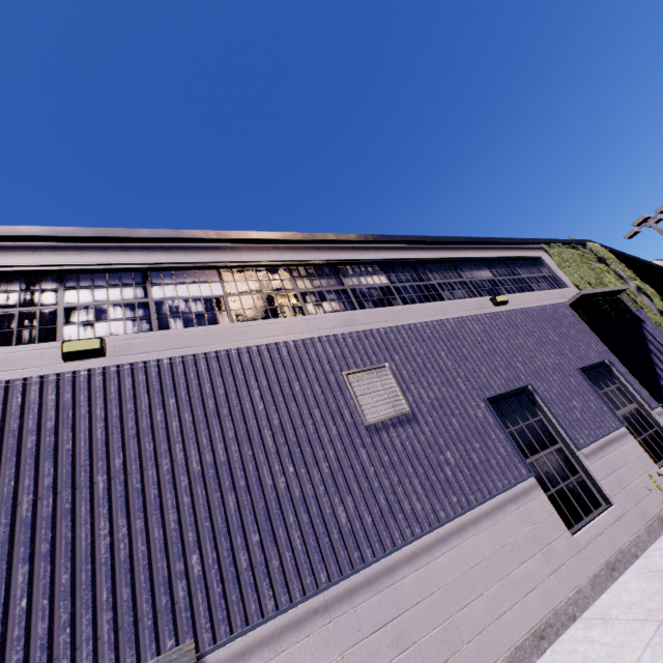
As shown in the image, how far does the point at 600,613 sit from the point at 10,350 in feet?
28.6

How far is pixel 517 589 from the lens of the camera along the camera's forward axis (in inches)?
183

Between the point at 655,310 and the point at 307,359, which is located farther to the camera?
the point at 655,310

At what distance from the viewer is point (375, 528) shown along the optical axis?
4504mm

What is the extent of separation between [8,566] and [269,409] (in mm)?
3040

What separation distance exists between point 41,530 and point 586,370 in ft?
36.1

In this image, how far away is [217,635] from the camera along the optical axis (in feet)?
11.2

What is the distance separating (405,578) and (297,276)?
5.49 m

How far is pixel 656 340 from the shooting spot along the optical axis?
10.7 meters

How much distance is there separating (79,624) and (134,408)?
217cm

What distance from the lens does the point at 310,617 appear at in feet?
12.2

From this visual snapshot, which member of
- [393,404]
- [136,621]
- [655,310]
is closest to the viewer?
[136,621]

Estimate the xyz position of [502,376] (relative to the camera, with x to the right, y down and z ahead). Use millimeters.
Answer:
(3711, 975, 7176)

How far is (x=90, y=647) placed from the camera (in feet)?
10.1

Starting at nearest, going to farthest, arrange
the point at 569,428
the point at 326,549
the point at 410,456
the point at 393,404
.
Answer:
1. the point at 326,549
2. the point at 410,456
3. the point at 393,404
4. the point at 569,428

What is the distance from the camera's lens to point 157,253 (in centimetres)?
606

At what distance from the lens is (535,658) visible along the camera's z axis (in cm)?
422

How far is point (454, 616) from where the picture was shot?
165 inches

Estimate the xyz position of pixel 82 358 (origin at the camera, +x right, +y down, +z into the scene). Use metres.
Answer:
(-3.40, 0.37, 4.52)

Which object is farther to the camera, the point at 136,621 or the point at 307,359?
the point at 307,359

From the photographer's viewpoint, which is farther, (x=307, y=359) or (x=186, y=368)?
(x=307, y=359)

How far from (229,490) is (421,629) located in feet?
9.39

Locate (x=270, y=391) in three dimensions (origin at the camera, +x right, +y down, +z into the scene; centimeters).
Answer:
(-95, 93, 519)
